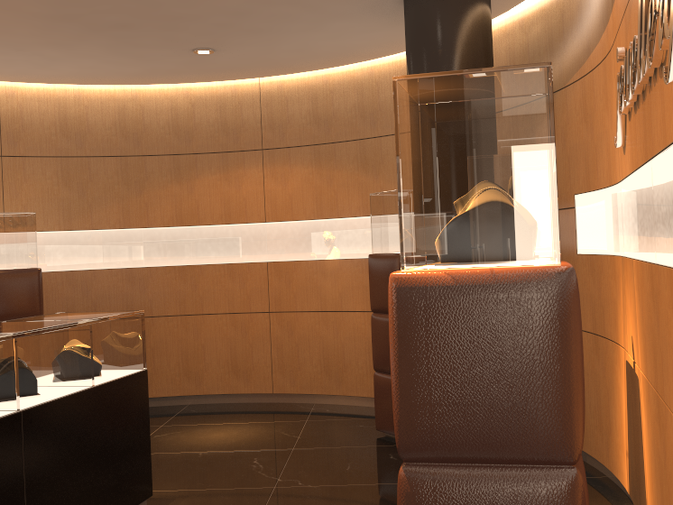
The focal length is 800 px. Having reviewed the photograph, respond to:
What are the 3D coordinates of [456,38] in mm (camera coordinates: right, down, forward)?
(804, -1441, 5341)

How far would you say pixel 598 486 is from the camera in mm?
4978

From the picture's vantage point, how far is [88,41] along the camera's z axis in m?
6.46

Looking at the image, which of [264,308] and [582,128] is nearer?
[582,128]

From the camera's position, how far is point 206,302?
27.3 ft

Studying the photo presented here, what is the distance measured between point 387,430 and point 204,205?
3.19m

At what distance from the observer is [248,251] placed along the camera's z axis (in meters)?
8.25

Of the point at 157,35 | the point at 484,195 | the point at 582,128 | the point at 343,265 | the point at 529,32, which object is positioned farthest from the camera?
the point at 343,265

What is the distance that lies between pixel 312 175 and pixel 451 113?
6.03 metres

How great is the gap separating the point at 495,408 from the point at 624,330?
2.67 metres

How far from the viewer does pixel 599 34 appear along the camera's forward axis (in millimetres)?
4708

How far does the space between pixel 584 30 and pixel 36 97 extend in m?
5.46

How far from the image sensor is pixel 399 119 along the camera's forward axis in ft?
6.71

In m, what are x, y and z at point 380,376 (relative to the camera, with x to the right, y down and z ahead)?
(0.36, 1.02, 6.56)

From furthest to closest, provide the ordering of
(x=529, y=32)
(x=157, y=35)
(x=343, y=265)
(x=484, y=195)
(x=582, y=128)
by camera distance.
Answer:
(x=343, y=265), (x=157, y=35), (x=529, y=32), (x=582, y=128), (x=484, y=195)

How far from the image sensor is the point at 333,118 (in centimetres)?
787

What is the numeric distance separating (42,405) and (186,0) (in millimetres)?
2929

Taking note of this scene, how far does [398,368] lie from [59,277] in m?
6.75

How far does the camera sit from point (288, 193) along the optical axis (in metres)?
8.10

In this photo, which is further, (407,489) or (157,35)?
(157,35)

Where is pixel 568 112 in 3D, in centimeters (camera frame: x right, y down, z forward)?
(158, -96, 540)

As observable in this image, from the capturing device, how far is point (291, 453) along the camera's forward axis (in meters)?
6.18

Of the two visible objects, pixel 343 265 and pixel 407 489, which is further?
pixel 343 265
